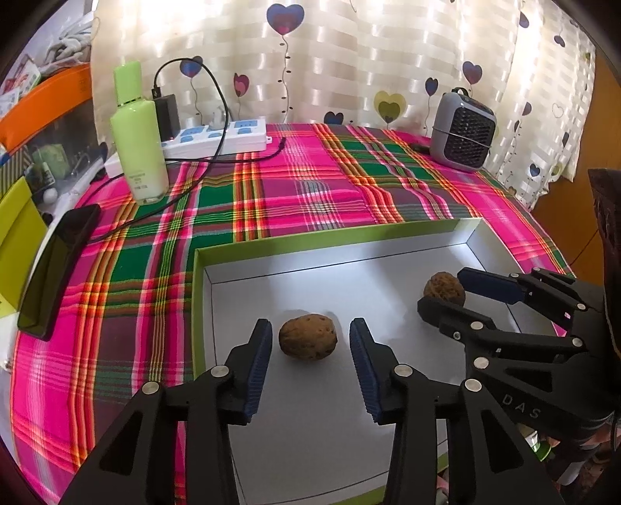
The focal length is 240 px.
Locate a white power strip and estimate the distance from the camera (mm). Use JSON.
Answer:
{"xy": [217, 138], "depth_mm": 264}

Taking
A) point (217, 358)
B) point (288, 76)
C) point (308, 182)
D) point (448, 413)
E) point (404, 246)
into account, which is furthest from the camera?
point (288, 76)

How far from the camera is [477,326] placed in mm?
99

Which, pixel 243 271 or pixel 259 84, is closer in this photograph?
pixel 243 271

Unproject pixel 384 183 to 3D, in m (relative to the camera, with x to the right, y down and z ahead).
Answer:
(0.088, -0.095, 0.261)

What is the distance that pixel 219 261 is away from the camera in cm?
14.0

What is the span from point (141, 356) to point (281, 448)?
102 millimetres

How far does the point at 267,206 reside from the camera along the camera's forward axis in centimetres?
21.4

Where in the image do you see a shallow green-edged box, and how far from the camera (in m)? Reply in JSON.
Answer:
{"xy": [199, 295], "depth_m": 0.121}

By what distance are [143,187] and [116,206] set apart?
0.197ft

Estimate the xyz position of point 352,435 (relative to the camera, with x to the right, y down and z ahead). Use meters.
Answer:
(0.023, 0.092, 0.104)

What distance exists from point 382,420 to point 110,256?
0.235 meters

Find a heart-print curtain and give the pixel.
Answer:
[349,58]

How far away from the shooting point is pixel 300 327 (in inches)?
4.53

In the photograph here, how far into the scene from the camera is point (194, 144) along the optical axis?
10.19 inches

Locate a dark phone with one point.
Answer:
[58,268]

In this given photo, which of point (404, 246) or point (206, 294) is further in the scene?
point (404, 246)

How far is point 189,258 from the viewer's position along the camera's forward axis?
16.7 cm

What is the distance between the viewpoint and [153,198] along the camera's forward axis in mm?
209

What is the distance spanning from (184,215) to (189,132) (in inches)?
7.16

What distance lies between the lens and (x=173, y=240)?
0.179 m

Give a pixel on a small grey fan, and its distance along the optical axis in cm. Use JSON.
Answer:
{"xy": [464, 132], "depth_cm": 27.9}

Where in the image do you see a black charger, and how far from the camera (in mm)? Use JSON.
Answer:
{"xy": [167, 115], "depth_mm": 234}
